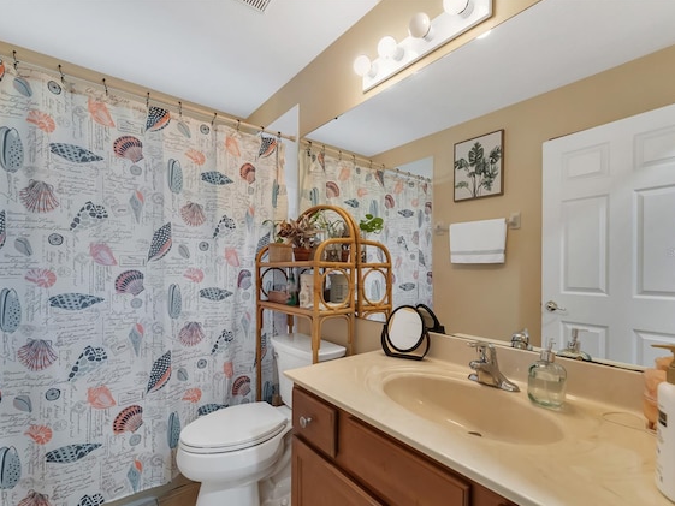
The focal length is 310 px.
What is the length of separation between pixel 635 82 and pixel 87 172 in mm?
1986

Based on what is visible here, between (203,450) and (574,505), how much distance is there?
124 centimetres

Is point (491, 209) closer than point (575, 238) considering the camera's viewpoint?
No

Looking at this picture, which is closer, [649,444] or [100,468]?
[649,444]

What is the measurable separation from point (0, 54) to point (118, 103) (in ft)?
1.44

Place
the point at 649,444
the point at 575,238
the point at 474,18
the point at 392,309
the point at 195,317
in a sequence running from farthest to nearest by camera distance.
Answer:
1. the point at 195,317
2. the point at 392,309
3. the point at 474,18
4. the point at 575,238
5. the point at 649,444

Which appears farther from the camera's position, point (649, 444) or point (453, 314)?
point (453, 314)

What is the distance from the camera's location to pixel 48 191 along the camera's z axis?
1.31m

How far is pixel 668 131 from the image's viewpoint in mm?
741

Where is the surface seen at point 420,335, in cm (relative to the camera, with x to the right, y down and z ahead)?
(31, 31, 118)

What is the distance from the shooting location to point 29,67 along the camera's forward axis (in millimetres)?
1289

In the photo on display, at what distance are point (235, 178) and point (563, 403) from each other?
67.4 inches

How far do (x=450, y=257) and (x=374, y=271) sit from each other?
39 centimetres

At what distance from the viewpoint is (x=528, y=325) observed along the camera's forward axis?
0.98 metres

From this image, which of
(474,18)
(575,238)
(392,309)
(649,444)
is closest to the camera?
(649,444)

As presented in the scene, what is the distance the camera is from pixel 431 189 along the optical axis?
1.23 meters

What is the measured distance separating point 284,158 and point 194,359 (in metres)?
1.28

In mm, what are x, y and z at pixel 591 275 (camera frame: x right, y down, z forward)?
(679, 61, 860)

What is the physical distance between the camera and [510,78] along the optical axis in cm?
101

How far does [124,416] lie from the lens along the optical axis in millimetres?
1449

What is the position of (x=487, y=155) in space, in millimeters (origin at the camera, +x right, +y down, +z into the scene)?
(506, -330, 1069)

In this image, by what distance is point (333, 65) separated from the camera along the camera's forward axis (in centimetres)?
166

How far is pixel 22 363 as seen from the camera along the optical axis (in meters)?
1.25
